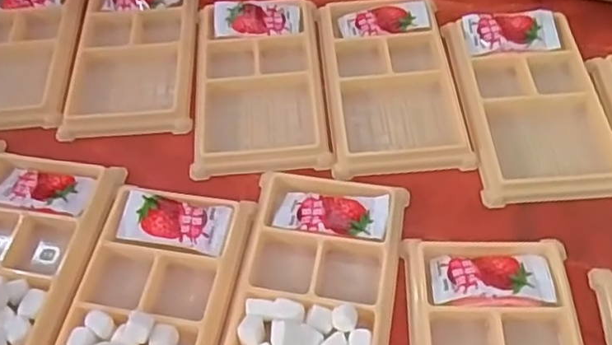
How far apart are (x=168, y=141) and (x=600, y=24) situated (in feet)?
0.93

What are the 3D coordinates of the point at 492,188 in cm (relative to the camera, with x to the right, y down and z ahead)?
(10.0, 0.8, 34.4)

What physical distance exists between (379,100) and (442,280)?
0.402 feet

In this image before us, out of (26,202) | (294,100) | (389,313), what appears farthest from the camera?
(294,100)

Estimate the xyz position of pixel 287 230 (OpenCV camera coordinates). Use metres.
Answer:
(-0.009, 0.030, 0.328)

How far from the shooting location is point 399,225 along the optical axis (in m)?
0.33

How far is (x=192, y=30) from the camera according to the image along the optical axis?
0.41 meters

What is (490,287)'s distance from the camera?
0.998ft

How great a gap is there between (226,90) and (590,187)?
0.695ft

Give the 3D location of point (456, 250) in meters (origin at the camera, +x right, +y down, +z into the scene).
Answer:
(0.076, 0.040, 0.325)

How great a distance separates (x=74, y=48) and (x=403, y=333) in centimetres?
27.2

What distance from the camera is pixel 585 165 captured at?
0.35m

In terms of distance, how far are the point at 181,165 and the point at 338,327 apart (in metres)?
0.14

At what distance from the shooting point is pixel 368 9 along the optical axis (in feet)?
1.35

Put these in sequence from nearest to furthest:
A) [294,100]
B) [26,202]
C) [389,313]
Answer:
[389,313] < [26,202] < [294,100]

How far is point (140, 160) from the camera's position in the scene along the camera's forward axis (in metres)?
0.37

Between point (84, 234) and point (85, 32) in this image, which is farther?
point (85, 32)

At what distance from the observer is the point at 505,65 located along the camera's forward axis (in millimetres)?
389

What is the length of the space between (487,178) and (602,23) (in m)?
0.15

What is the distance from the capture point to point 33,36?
434mm

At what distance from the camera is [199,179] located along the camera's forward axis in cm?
36.0

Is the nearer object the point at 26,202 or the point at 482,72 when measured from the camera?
the point at 26,202

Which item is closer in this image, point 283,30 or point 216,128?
point 216,128
